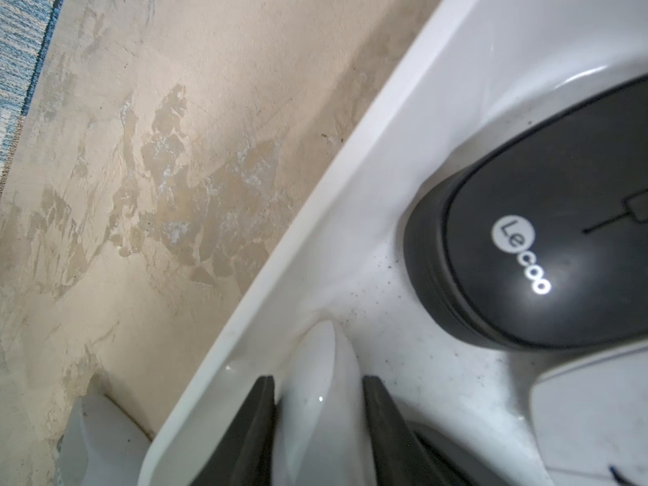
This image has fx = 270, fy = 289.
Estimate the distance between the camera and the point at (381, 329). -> approx. 11.4 cm
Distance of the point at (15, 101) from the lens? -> approx. 26.0 cm
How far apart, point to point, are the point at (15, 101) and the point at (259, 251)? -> approx. 32.6 cm
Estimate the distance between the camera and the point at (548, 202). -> approx. 6.7 cm
